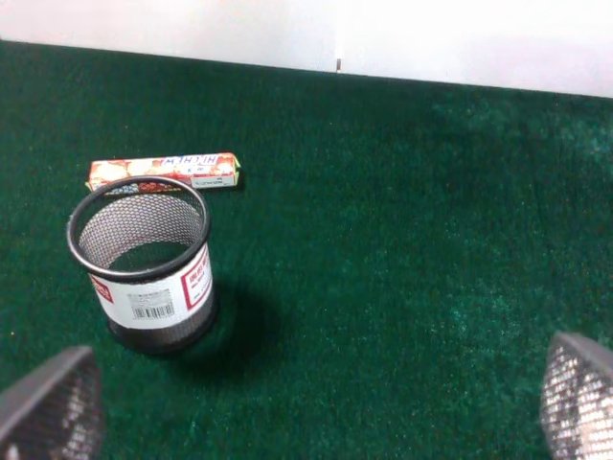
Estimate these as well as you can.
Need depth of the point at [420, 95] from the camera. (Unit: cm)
Somewhere near 64.2 centimetres.
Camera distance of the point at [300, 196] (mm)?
The camera is 532 millimetres from the point at [300, 196].
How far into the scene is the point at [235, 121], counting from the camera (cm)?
I'd say 60.2 centimetres.
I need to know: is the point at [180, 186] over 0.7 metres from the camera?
No
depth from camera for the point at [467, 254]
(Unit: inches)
The point at [467, 254] sits about 19.4 inches away.
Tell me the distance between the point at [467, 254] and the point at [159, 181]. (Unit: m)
approx 0.259 metres
